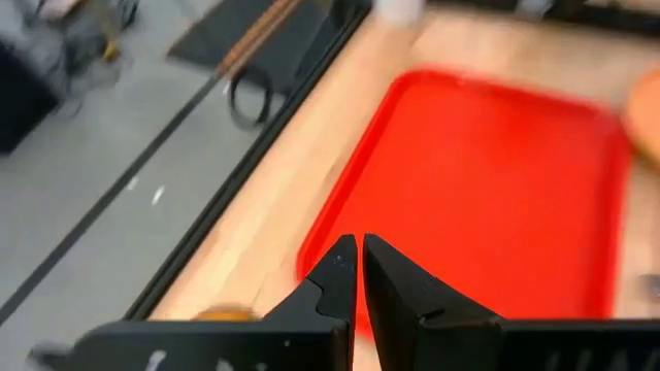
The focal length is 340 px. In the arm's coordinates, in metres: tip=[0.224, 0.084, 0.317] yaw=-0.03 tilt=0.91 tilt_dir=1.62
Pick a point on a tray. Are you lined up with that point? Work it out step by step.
Tray: pixel (485, 196)
Where the gripper would land, going straight down: (372, 353)
Gap right in the image: about 0.169 m
Gap up in the image: about 0.197 m
Image right, in the arm's axes = (cos(yaw), sin(yaw)) = (cos(-0.03), sin(-0.03)) = (1.000, -0.030)
Image up, in the arm's axes = (-sin(yaw), cos(yaw)) = (0.030, 1.000)
Move = gap right * image right + gap up * image up = 0.169 * (1.000, -0.030) + 0.197 * (0.030, 1.000) = (0.175, 0.192) m
New position = tip + move = (0.224, 0.084) + (0.175, 0.192) = (0.399, 0.276) m
Distance to move = sqrt(0.175^2 + 0.192^2) = 0.260 m
Lined up (within 0.02 m)? 0.260 >= 0.02, so no
